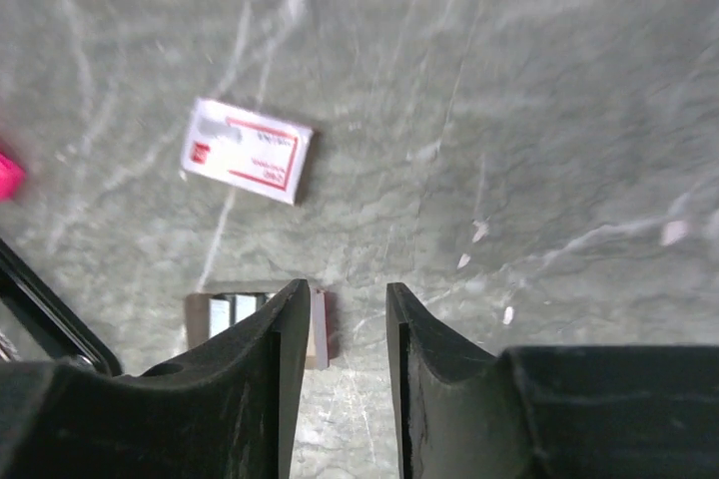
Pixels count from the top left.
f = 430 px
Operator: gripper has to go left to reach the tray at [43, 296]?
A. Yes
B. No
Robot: A.
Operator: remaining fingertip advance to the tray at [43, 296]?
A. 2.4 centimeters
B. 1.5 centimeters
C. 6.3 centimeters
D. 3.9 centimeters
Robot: C.
